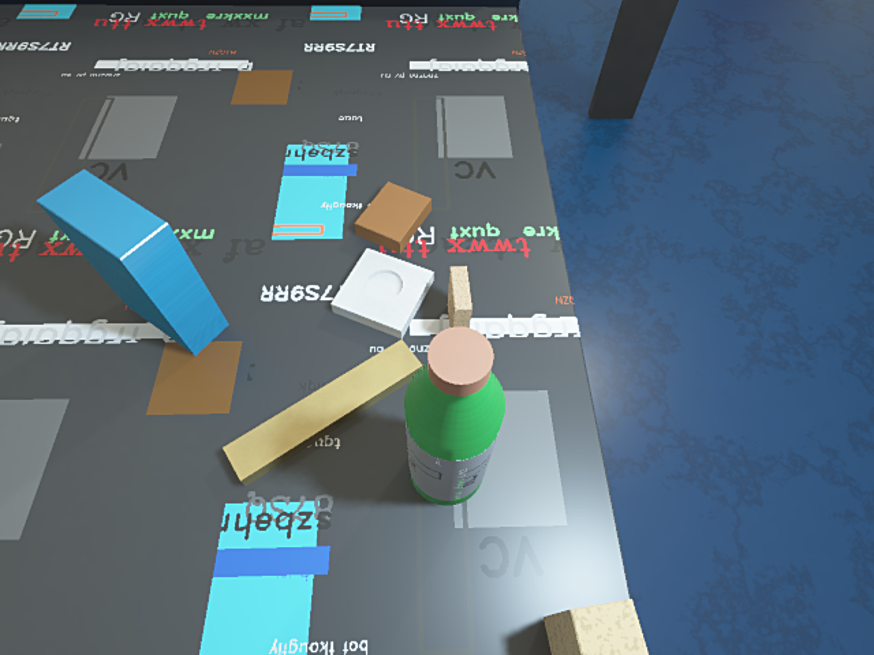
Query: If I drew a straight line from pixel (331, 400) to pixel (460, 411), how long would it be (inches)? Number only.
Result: 6.8
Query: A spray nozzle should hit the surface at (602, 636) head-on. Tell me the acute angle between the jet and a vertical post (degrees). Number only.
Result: 0
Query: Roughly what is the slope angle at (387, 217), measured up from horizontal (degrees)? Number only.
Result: 0
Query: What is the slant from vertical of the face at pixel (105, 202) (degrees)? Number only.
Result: 90
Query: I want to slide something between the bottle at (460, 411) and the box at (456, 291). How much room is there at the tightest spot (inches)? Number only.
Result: 3.0
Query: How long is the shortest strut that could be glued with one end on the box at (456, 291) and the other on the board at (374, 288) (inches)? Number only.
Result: 0.9
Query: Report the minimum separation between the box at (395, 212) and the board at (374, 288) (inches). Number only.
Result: 0.6
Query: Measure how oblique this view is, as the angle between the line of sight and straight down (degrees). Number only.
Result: 31
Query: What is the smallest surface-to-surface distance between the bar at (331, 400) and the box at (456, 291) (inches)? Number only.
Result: 1.3
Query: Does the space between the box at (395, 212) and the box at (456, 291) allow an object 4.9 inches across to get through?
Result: No.
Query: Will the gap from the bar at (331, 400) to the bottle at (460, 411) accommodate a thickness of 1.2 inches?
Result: Yes.
